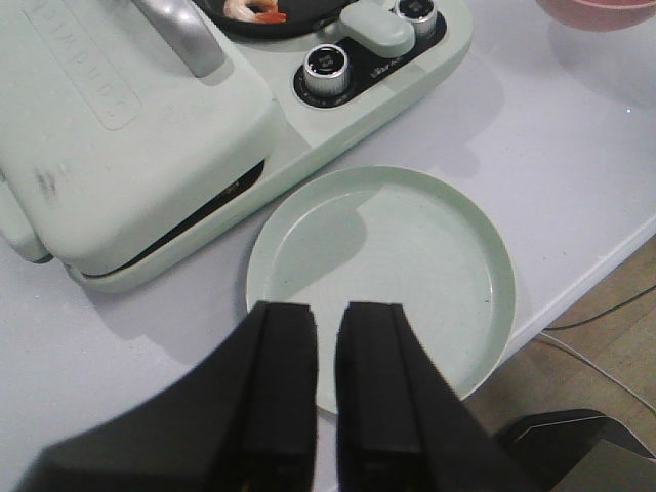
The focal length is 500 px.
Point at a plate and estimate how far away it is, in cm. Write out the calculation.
Pixel: (374, 235)
Edge pixels: (247, 300), (512, 271)
Apparent size = √((512 − 247)² + (300 − 271)²) = 267 px
Actual size ≈ 18.5 cm
Depth = focal length × actual size ÷ apparent size = 500 × 18.5 ÷ 267 = 34.6 cm
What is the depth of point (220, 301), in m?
0.367
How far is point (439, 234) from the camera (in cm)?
37.6
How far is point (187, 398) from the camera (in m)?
0.074
